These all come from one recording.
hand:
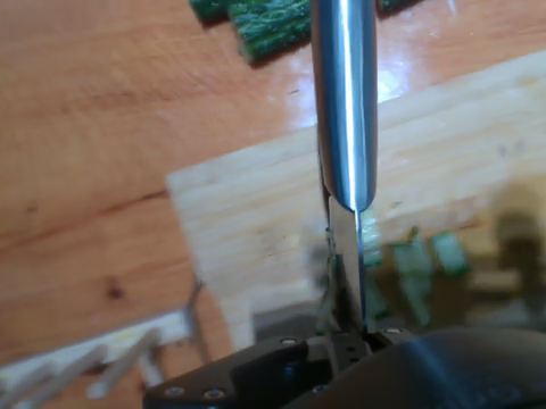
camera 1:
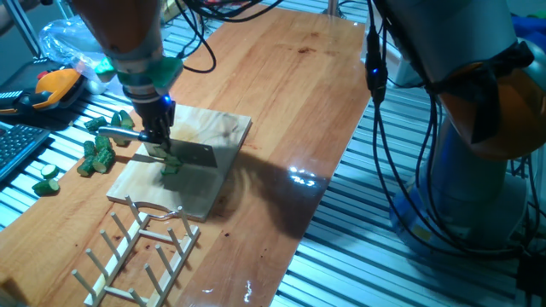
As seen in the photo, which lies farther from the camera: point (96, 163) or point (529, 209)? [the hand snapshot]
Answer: point (96, 163)
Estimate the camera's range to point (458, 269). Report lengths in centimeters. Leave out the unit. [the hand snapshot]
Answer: 32.7
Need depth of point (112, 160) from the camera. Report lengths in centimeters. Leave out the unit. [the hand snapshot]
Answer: 37.1
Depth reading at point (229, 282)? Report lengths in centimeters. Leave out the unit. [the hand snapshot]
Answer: 34.8
